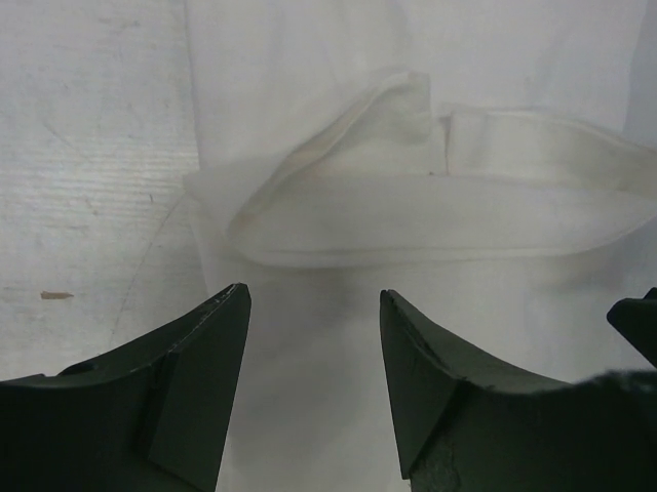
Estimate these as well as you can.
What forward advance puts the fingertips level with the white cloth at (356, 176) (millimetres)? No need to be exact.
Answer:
81 mm
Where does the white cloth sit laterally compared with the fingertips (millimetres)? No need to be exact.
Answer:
Right: 19 mm
